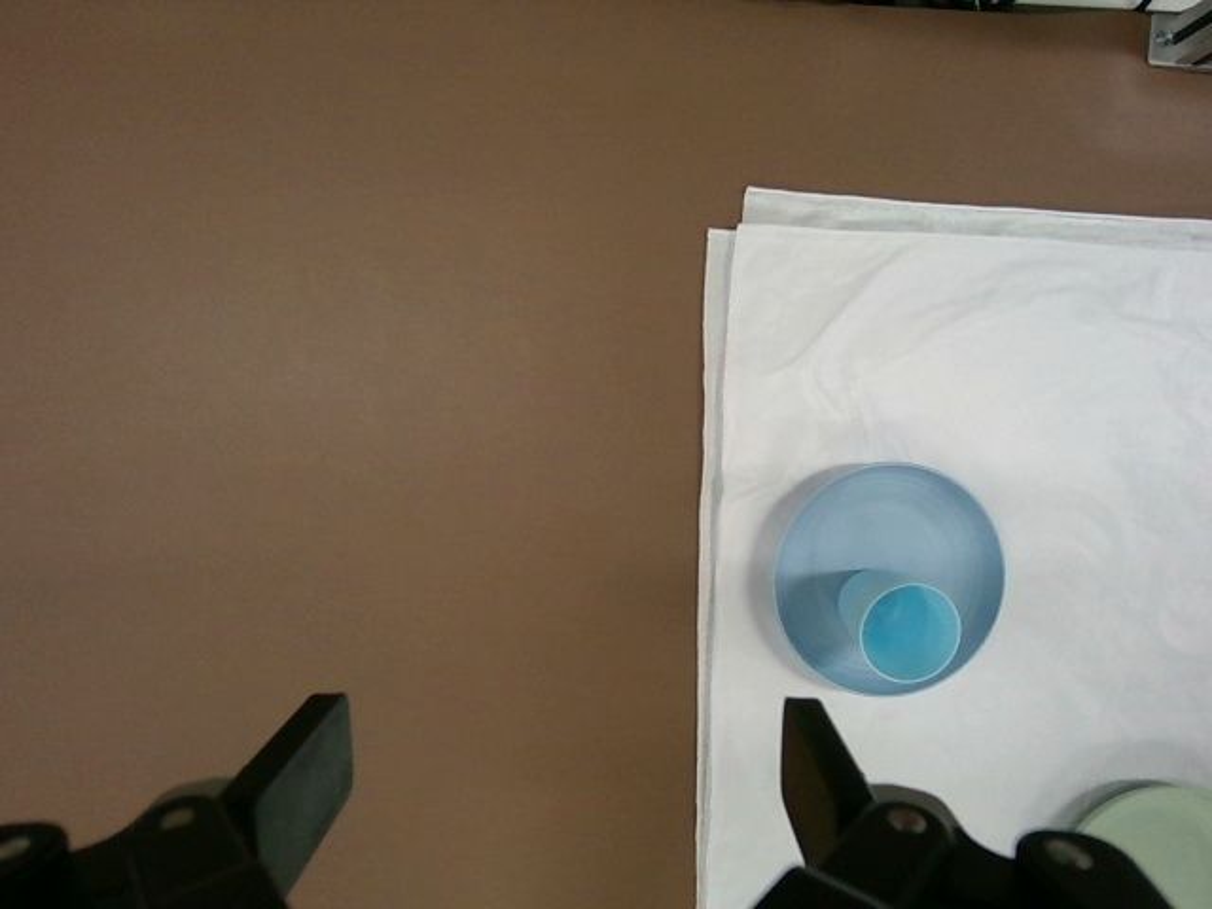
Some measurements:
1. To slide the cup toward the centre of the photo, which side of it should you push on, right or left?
right
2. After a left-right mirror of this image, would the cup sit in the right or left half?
left
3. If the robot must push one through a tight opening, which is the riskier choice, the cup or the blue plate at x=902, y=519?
the blue plate
